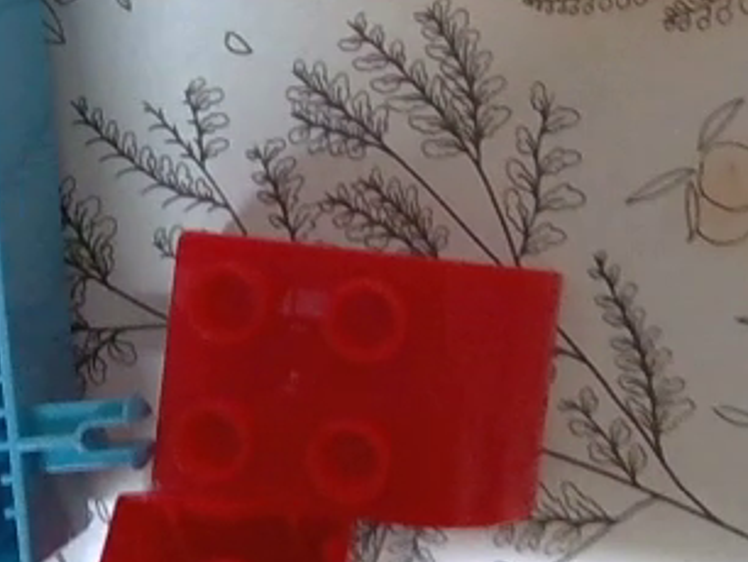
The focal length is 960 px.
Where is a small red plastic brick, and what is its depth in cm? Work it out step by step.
Pixel: (341, 379)
Edges: (164, 364), (546, 404)
Apparent span = √((546 - 164)² + (404 - 364)²) = 384 px
Physical span ≈ 4.7 cm
Depth = focal length × physical span / apparent span = 960 × 4.7 / 384 = 11.8 cm
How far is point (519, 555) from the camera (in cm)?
12.8
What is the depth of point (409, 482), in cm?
11.3
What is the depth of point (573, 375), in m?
0.127
